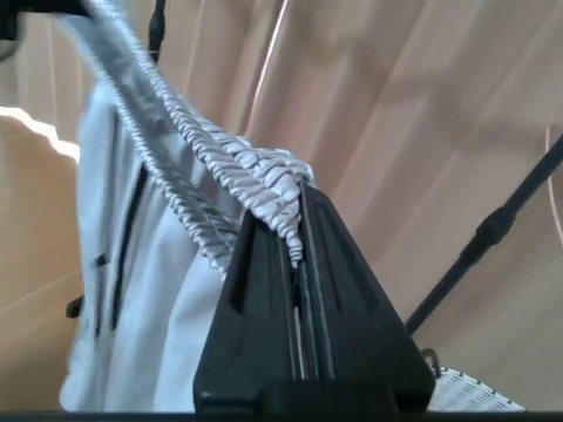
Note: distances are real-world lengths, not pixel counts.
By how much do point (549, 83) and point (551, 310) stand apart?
0.500 metres

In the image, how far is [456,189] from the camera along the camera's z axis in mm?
814

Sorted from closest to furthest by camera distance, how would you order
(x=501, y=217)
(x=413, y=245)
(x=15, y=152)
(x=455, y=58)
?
(x=501, y=217)
(x=455, y=58)
(x=413, y=245)
(x=15, y=152)

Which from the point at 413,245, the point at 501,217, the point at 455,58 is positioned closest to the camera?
the point at 501,217

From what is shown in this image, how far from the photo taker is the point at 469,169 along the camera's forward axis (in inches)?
30.92

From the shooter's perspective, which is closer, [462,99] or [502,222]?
[502,222]

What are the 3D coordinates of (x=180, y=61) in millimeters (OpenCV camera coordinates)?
(-257, -379, 951)

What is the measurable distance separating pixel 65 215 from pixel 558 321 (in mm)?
1440

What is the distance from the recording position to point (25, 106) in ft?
4.413

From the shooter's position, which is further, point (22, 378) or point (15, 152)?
point (15, 152)

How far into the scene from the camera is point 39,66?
1205mm

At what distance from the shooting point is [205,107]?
3.229ft

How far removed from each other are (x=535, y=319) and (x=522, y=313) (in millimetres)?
28

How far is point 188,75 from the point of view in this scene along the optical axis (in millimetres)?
937

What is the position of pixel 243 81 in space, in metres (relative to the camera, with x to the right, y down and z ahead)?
(-0.094, -0.317, 0.928)

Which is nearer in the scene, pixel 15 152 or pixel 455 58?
pixel 455 58

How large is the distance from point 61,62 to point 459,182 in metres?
1.194

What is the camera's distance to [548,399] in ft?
3.208

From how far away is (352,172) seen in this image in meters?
0.910

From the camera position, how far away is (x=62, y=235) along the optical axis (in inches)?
47.58

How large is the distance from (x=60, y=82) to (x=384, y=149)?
41.64 inches

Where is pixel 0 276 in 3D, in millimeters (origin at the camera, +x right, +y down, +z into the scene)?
(-805, 187, 1040)

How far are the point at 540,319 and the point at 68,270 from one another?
1.258m
